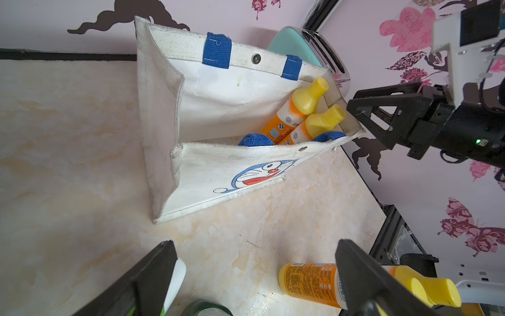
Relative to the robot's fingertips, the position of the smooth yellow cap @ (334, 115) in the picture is higher.
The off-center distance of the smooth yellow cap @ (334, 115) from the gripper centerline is 13 centimeters to the right.
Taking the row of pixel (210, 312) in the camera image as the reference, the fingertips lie above it.
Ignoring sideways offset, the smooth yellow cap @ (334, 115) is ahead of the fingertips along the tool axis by 22 centimeters.
